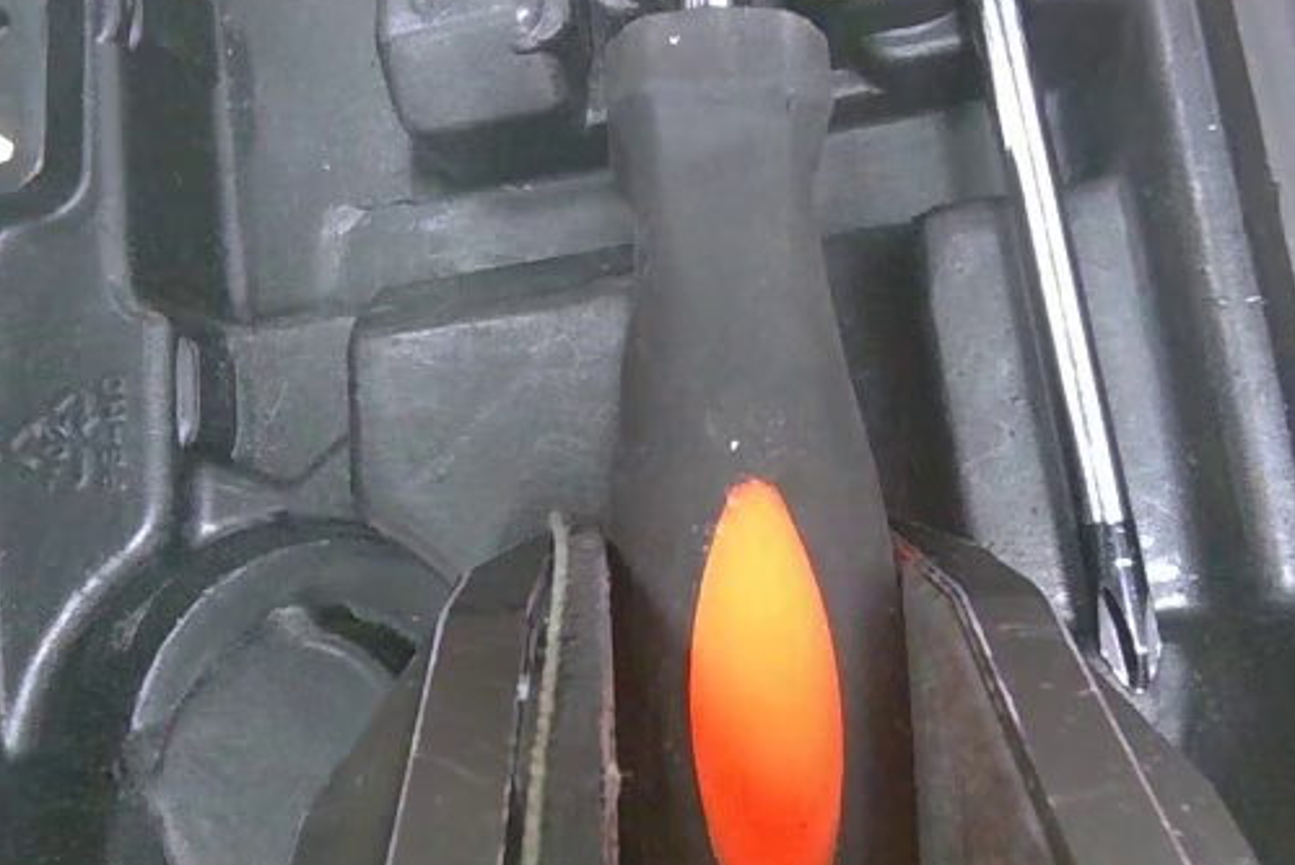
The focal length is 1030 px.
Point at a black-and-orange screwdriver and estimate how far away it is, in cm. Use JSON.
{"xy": [761, 700], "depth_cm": 7.6}
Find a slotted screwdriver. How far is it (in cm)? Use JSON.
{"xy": [1125, 616], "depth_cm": 9.6}
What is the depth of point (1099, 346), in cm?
10.0
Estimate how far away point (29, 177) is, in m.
0.12
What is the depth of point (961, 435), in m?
0.10
